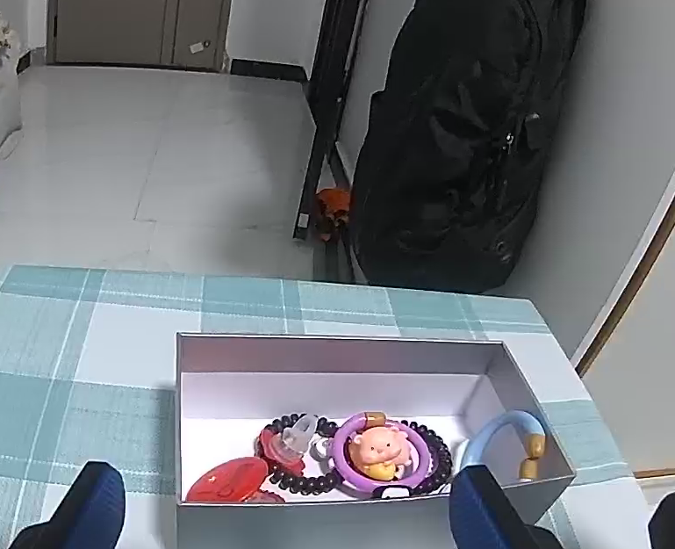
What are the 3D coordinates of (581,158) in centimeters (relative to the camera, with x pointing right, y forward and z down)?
(25.9, 52.5, -12.7)

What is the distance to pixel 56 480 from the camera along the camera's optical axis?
0.744 ft

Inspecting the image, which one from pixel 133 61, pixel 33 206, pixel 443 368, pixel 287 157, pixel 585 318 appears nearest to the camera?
pixel 443 368

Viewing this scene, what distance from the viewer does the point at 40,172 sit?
4.313 feet

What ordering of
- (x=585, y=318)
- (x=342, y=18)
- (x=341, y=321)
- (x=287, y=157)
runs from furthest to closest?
(x=287, y=157) > (x=342, y=18) > (x=585, y=318) > (x=341, y=321)

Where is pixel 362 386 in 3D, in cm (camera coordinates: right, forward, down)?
(1.4, 29.4, 6.1)

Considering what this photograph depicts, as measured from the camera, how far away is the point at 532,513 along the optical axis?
0.235 meters

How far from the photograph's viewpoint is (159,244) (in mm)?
1159

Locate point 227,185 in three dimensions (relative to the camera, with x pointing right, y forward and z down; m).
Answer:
(-0.296, 1.449, -0.246)

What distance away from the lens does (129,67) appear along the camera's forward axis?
2260 mm

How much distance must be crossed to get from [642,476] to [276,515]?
0.794 metres

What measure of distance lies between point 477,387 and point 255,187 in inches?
48.82

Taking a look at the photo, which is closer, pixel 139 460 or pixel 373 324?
pixel 139 460

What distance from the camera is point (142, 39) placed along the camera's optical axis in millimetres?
2225

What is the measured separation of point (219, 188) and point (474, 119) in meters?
1.029

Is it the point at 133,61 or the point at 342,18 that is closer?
the point at 342,18

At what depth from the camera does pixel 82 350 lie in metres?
0.303

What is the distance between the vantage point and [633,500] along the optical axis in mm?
294

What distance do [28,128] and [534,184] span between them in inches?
63.64

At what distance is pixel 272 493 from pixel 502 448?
0.442 ft

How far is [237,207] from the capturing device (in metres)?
1.365

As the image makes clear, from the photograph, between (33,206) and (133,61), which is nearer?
(33,206)

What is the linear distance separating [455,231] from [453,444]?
0.304 m
